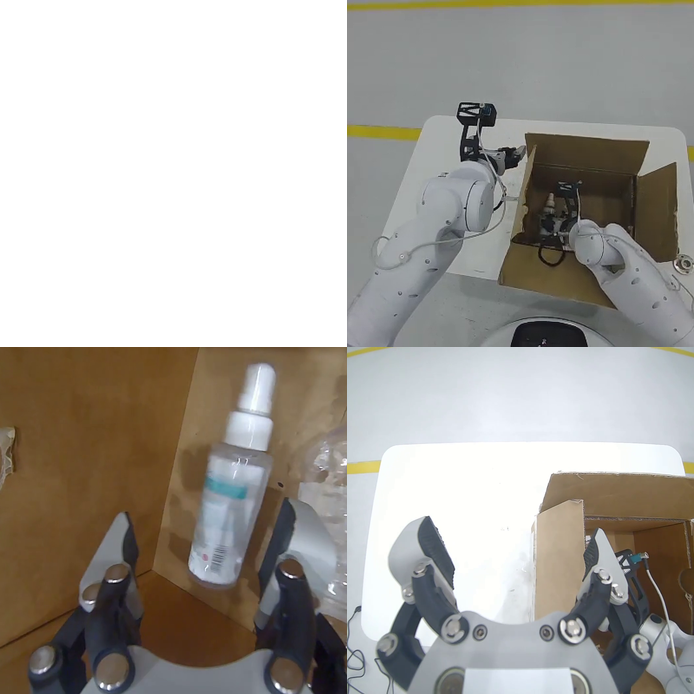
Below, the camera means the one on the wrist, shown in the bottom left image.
How far does the spot at pixel (142, 693) sit from the open brown cardboard box at pixel (74, 413)? Answer: 12.4 cm
the camera and the spot at pixel (142, 693) less than 2 cm apart? Answer: no
what is distance between the spot at pixel (166, 530) and the spot at pixel (294, 534) Answer: 14.3 cm
Depth of the open brown cardboard box at pixel (74, 413) from the viewer? Answer: 12.2 cm
How far into the scene is the spot at pixel (294, 534), counting from the camera? Answer: 8.7 cm
Has the spot at pixel (99, 431) got more than 30 cm of space between it and the camera? Answer: no
Along the viewing direction, how far away is the spot at pixel (234, 610)? Answer: 19.0 cm
